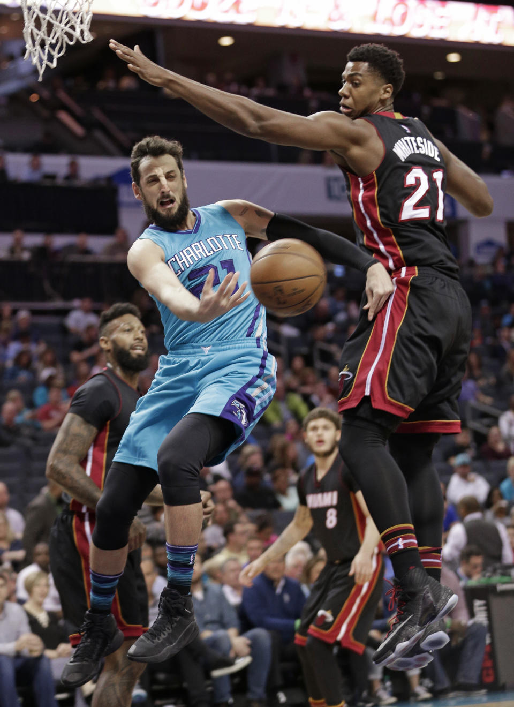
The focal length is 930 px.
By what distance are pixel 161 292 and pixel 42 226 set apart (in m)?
15.1

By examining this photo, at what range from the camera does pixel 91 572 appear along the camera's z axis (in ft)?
15.5

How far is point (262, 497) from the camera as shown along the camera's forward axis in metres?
11.6

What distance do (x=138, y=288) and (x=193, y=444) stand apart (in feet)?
42.3

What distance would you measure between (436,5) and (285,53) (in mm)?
4639

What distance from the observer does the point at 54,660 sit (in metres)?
7.61

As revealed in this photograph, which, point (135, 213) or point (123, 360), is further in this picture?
point (135, 213)

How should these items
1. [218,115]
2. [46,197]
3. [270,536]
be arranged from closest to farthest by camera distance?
1. [218,115]
2. [270,536]
3. [46,197]

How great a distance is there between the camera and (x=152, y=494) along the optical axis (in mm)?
5449

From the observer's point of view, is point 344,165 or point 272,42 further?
point 272,42

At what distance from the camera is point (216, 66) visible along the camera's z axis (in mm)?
27281

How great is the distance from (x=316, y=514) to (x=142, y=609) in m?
1.89

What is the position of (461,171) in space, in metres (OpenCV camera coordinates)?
(1.08, -0.96, 4.94)

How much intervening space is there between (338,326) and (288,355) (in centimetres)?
136

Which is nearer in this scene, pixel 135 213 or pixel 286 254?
pixel 286 254

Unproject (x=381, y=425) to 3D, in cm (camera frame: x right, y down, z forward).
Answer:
(57, 33, 426)

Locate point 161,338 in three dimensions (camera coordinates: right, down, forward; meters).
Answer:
(-1.69, -0.27, 16.62)

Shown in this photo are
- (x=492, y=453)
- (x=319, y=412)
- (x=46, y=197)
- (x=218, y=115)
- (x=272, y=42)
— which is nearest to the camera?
(x=218, y=115)

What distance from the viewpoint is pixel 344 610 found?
270 inches

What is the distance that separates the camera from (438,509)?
4523mm

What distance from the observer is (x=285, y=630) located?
8617 millimetres

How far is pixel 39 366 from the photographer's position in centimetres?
1412

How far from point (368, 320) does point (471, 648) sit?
5697 millimetres
